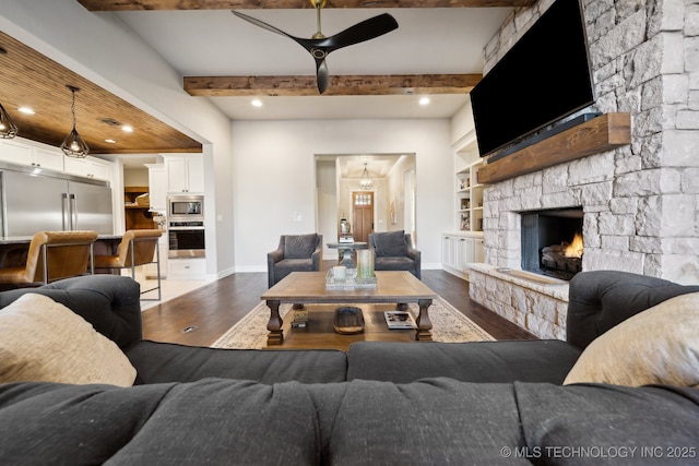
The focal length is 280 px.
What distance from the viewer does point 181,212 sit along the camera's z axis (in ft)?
17.5

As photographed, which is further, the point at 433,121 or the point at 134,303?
the point at 433,121

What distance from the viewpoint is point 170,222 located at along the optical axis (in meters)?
5.36

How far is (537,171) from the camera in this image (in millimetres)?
2648

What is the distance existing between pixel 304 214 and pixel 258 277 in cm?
158

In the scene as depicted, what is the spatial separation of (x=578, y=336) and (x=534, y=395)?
3.37ft

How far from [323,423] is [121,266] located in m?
4.10

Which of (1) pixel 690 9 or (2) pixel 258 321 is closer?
(1) pixel 690 9

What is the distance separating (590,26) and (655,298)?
228 cm

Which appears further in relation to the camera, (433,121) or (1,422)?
(433,121)

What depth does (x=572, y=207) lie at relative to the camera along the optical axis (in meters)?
2.38

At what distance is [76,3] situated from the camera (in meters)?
2.55

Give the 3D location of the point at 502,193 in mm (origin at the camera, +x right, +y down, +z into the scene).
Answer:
(1751, -449, 3217)

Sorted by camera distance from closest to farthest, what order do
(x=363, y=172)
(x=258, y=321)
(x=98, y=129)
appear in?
(x=258, y=321) < (x=98, y=129) < (x=363, y=172)

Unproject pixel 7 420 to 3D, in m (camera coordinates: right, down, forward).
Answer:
(-0.42, 0.23, 0.35)

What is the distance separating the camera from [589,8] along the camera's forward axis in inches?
82.8

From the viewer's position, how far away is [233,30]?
323cm

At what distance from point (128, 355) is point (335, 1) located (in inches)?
124

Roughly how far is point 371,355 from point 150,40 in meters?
4.40

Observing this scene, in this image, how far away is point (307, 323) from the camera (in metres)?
2.26

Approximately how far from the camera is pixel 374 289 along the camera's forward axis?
2.15 metres

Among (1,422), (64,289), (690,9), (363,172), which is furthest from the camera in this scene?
(363,172)

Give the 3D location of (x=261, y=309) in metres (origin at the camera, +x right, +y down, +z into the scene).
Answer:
(-1.00, 0.87, 3.20)
